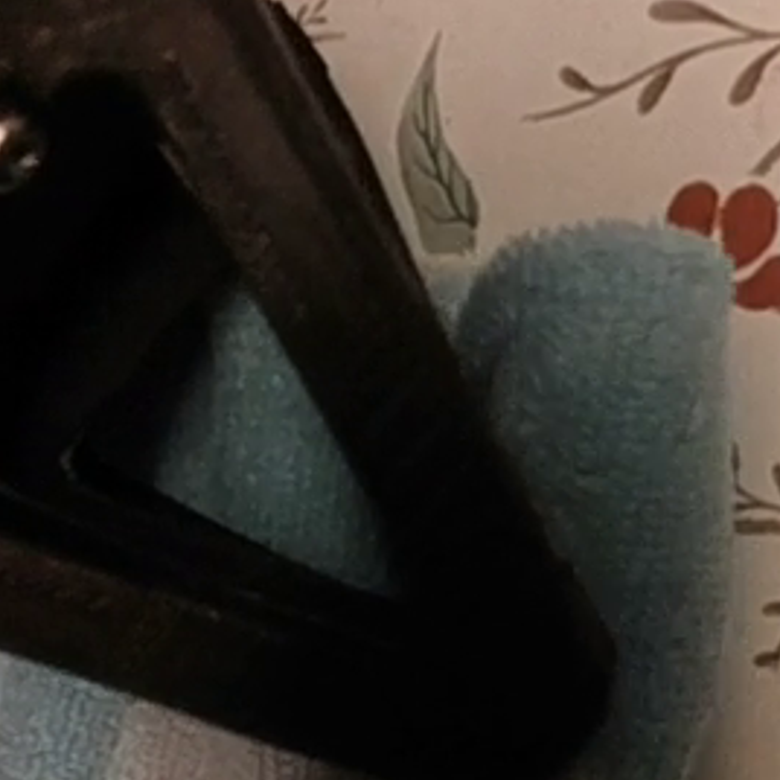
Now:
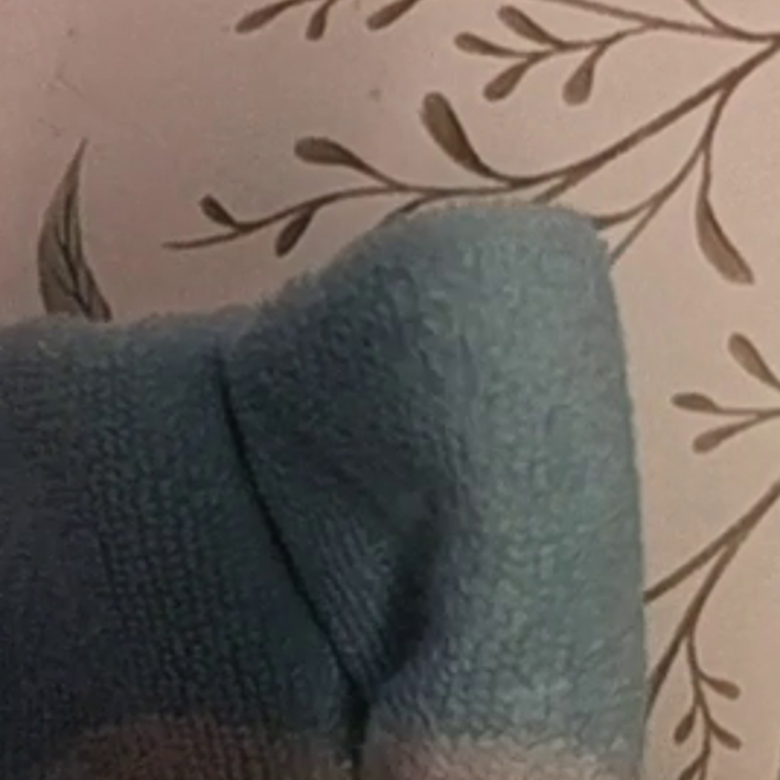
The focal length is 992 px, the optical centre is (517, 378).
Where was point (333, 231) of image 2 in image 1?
[696, 85]
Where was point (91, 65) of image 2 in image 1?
out of view
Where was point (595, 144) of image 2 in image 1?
out of view
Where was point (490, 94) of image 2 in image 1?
out of view
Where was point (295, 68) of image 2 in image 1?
out of view
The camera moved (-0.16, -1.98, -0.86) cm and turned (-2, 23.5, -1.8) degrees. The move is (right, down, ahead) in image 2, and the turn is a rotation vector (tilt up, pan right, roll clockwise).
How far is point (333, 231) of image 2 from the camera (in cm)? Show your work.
Same point in image 1: (696, 85)
Lens distortion: too large to triangulate
Estimated depth: about 11.4 cm
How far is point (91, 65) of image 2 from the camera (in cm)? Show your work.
Same point in image 1: out of view, so can't triangulate
Estimated depth: about 11.8 cm
